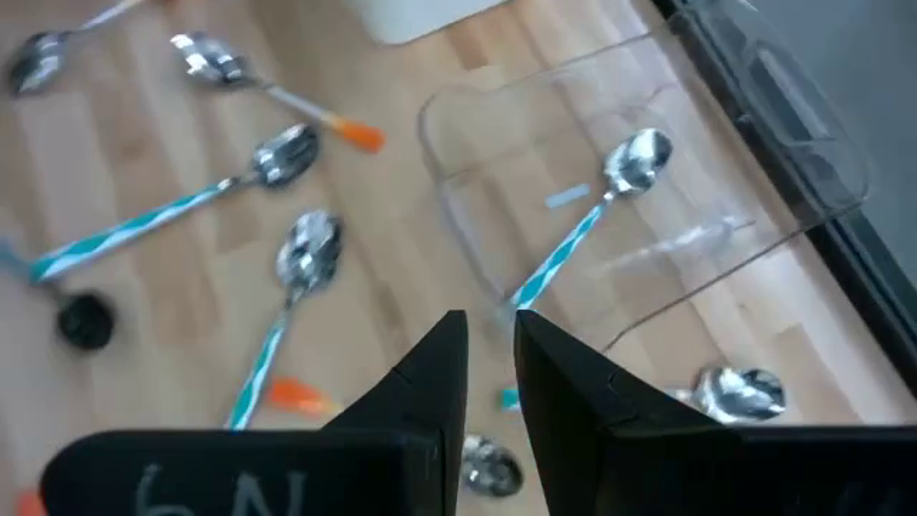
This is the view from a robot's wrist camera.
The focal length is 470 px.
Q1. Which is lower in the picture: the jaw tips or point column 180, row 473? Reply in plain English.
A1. Point column 180, row 473 is lower in the picture.

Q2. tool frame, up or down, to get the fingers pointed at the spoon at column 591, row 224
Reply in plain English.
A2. In the end effector's frame, pointing straight at the spoon at column 591, row 224 requires the gripper to move down.

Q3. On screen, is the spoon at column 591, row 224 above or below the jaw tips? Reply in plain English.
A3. In the photo, the spoon at column 591, row 224 is above the jaw tips.

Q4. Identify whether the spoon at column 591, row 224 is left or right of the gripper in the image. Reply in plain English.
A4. In this image, the spoon at column 591, row 224 sits on the gripper's right.

